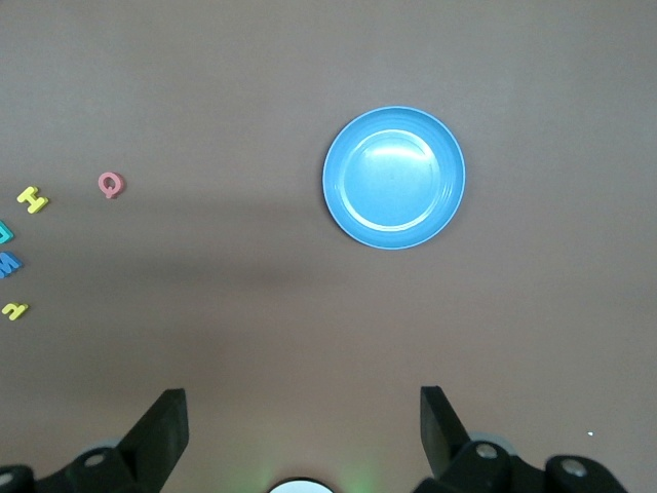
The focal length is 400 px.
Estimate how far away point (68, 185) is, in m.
0.583
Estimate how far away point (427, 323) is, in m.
0.624
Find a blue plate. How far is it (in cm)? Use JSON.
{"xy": [393, 166], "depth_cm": 56.5}
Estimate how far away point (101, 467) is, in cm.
10.0
